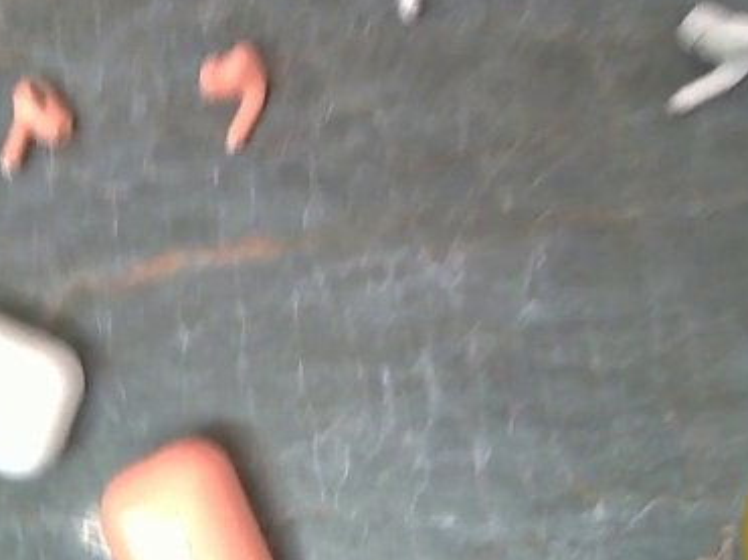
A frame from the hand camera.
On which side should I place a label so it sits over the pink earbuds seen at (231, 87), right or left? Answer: left
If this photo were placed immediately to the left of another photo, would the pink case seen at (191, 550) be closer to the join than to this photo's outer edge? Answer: no
